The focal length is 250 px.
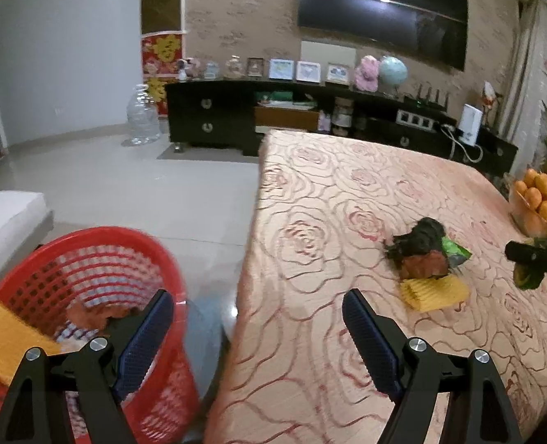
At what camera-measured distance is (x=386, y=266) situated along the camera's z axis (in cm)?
27.4

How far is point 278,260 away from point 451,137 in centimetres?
150.9

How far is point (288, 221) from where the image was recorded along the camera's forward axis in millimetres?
325

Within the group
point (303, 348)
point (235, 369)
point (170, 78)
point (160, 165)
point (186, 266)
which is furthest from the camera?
point (170, 78)

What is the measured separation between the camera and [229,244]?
0.860 metres

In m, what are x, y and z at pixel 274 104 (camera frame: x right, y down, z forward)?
(0.013, -0.649, 1.306)

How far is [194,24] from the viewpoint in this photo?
1288mm

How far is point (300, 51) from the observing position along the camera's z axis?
1.408 m

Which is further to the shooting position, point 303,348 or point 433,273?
point 433,273

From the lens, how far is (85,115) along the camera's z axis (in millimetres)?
1678

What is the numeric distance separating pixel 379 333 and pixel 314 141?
0.555m

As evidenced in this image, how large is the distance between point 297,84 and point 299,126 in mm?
252

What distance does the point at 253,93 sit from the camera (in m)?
1.235

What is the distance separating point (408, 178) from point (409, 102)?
107.6cm

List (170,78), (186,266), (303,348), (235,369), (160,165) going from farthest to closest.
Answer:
(170,78) → (160,165) → (186,266) → (303,348) → (235,369)

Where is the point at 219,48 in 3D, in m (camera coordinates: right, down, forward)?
(-0.346, -1.190, 1.415)

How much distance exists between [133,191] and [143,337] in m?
1.222

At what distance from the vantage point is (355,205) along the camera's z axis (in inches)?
14.60

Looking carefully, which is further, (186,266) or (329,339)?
(186,266)

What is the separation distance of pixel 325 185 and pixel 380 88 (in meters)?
1.251

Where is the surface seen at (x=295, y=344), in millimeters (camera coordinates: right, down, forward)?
(20, 102, 195)

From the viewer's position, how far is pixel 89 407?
37mm

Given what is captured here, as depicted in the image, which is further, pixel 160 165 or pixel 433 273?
pixel 160 165
